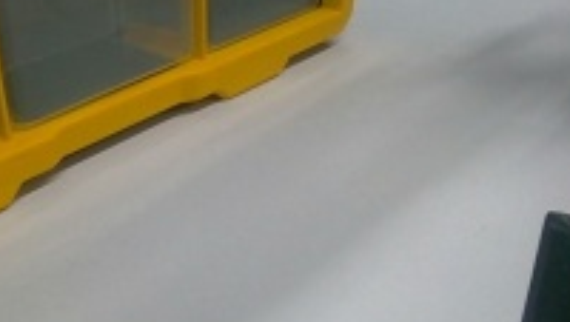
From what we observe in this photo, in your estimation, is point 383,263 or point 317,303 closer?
point 317,303

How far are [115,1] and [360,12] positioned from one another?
255 millimetres

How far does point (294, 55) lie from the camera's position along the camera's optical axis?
409 mm

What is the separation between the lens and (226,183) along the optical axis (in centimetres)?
27.6

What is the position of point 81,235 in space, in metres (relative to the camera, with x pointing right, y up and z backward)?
(-0.081, -0.029, -0.236)

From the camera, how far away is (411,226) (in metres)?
0.259

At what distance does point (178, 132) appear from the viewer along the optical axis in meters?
0.313

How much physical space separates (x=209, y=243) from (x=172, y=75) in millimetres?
110

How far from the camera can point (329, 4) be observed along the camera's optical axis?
41.9 cm

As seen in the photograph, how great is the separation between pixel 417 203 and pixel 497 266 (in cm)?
4.4

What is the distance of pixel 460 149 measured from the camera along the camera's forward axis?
0.317 m

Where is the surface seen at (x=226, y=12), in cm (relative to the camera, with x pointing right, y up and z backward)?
(-3.3, 8.1, -34.2)

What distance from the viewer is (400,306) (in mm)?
220

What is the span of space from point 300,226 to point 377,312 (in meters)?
0.052

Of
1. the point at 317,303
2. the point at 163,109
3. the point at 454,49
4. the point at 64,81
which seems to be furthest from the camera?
the point at 454,49

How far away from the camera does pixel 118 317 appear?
0.655ft

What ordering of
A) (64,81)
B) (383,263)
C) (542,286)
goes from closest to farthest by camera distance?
(542,286), (383,263), (64,81)

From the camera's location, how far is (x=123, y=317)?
7.87 inches

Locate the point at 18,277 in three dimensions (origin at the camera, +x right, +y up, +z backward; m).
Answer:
(-0.097, -0.043, -0.211)

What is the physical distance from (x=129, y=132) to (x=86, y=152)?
0.090ft

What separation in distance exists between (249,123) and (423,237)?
11.3 cm

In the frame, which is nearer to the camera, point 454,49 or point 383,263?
point 383,263

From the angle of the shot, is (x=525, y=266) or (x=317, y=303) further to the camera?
(x=525, y=266)
